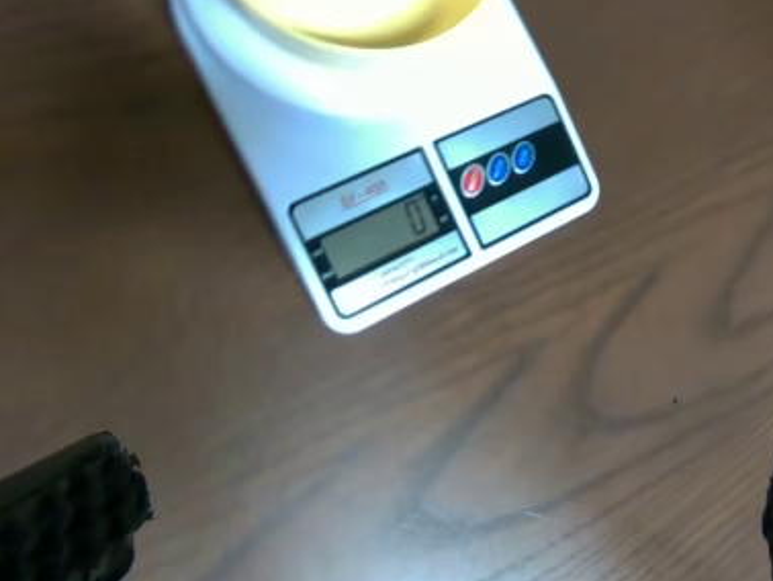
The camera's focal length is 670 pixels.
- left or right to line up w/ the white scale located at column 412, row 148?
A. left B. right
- A.
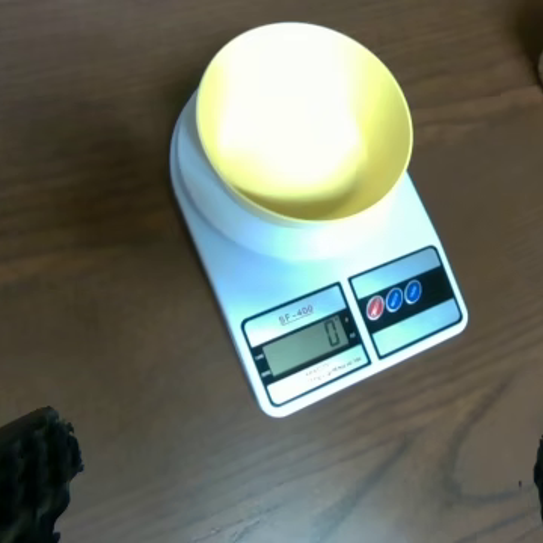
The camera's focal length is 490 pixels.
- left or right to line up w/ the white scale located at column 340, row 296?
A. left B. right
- B.
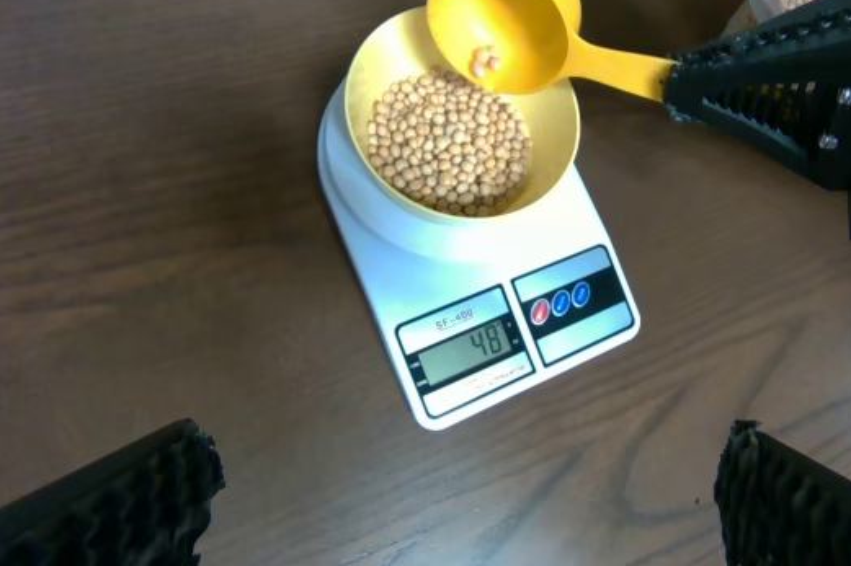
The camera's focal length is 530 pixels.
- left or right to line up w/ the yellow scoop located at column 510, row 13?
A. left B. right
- B.
